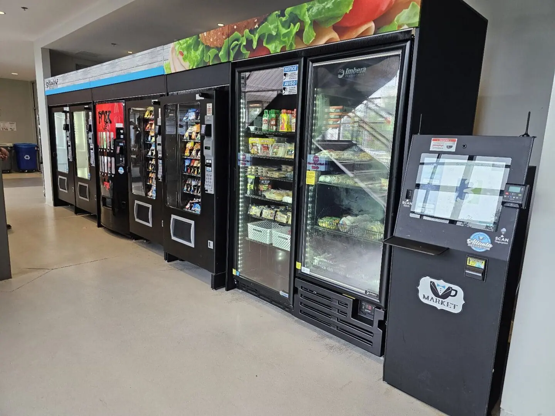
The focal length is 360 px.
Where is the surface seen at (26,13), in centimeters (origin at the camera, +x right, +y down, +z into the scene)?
(-404, -313, 586)

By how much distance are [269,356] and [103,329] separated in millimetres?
1367

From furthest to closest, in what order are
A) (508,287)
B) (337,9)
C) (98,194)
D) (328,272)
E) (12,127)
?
1. (12,127)
2. (98,194)
3. (328,272)
4. (337,9)
5. (508,287)

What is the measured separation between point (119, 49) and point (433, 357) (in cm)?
807

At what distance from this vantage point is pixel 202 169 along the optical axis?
3.64 m

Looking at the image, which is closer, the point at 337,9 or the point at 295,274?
the point at 337,9

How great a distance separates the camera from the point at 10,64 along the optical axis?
10.5 m

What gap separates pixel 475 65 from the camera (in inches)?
107

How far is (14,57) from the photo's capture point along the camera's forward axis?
948 cm

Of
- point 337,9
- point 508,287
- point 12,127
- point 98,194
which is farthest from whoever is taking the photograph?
point 12,127

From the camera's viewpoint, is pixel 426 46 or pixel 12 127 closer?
pixel 426 46

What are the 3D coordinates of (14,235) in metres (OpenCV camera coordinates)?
(-3.91, 0.40, 5.41)

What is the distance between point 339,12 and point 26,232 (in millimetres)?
5499

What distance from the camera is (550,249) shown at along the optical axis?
180 cm

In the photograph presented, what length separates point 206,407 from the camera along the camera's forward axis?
2098 millimetres

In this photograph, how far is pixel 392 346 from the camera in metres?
2.24

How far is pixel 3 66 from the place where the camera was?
10906mm

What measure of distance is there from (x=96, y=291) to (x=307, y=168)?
7.91ft

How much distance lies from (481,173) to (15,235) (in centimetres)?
608

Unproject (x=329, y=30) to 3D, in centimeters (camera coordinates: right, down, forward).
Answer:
(37, -125, 258)

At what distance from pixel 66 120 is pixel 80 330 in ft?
16.9

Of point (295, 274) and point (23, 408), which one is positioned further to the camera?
point (295, 274)

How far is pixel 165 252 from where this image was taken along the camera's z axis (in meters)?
4.42
